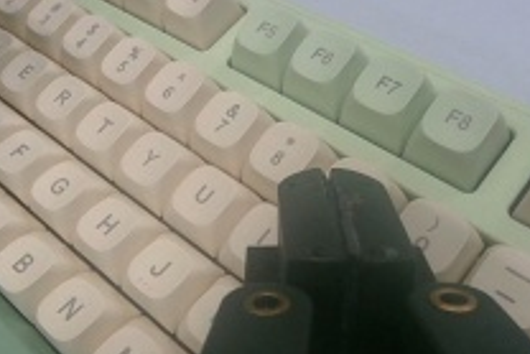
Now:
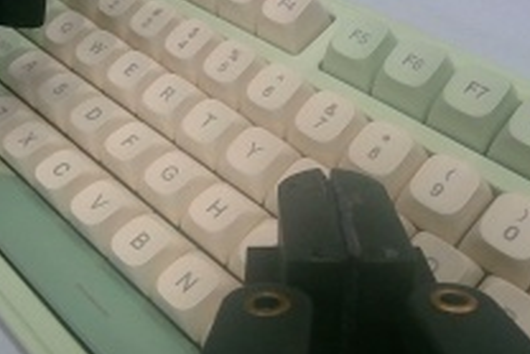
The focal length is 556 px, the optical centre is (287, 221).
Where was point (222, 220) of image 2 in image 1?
[114, 237]
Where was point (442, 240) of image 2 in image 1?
hidden
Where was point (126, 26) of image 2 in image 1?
[23, 24]
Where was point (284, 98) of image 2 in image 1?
[184, 98]
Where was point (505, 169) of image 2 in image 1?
[422, 171]
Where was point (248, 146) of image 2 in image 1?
[145, 153]
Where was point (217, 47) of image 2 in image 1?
[117, 44]
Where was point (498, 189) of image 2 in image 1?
[412, 194]
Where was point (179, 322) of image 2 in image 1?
[63, 352]
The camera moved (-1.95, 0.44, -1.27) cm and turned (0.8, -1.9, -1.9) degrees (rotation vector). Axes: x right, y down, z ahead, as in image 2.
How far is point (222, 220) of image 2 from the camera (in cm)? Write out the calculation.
In image 1: (114, 237)
Lens distortion: small
Corrected for the turn = (114, 237) rotated by (-0.8, 1.9, 1.9) degrees = (133, 239)
Shift in x = 133 - 222 = -89 px
Pixels from centre = 133 - 287 = -154 px
Depth = (focal length * move right - pixels from centre * move ahead) / shift = (556 * (-1.95) - (-154) * (-1.27)) / (-89) = (-1084.2 - 195.58) / (-89) = -1279.78 / (-89) = 14.4 cm
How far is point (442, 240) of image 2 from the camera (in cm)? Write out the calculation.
In image 1: hidden, so can't triangulate
Depth by eye ≈ 12.8 cm
